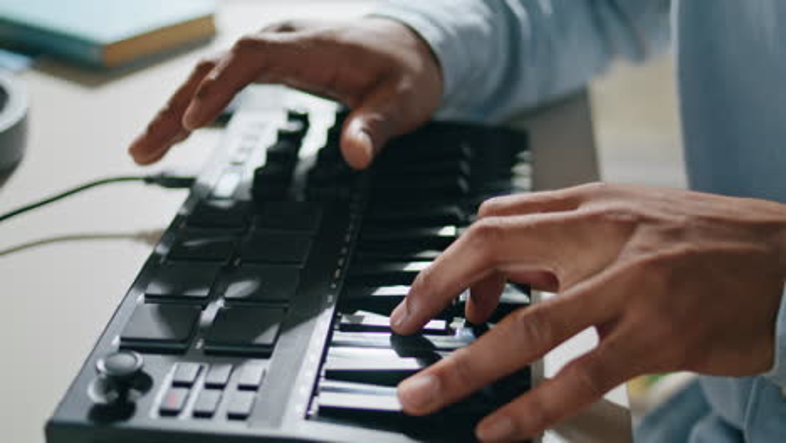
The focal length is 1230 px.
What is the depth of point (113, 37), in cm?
70.8
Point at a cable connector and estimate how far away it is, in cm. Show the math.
Pixel: (170, 180)
Opposite edges: (145, 178), (195, 182)
Apparent size = √((195 − 145)² + (182 − 178)²) = 50 px
Physical size ≈ 2.4 cm
Depth = focal length × physical size ÷ apparent size = 1230 × 2.4 ÷ 50 = 59.0 cm
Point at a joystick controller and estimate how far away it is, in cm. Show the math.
Pixel: (120, 378)
Opposite edges: (91, 398), (143, 361)
Apparent size = √((143 − 91)² + (398 − 361)²) = 64 px
Physical size ≈ 2.2 cm
Depth = focal length × physical size ÷ apparent size = 1230 × 2.2 ÷ 64 = 42.3 cm
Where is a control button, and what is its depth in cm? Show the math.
Pixel: (244, 331)
Opposite edges: (205, 339), (282, 319)
Apparent size = √((282 − 205)² + (339 − 319)²) = 80 px
Physical size ≈ 3.0 cm
Depth = focal length × physical size ÷ apparent size = 1230 × 3.0 ÷ 80 = 46.1 cm
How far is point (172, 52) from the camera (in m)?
0.743
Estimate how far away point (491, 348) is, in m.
0.437
